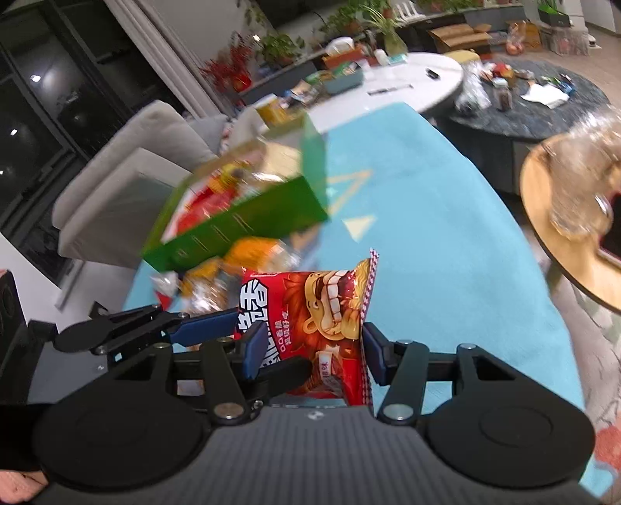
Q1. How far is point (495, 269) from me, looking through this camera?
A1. 19.6 centimeters.

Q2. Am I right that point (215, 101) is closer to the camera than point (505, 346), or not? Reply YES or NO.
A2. NO.

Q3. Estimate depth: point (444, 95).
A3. 60.1 centimeters.

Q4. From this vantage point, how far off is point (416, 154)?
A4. 33.3 centimeters.

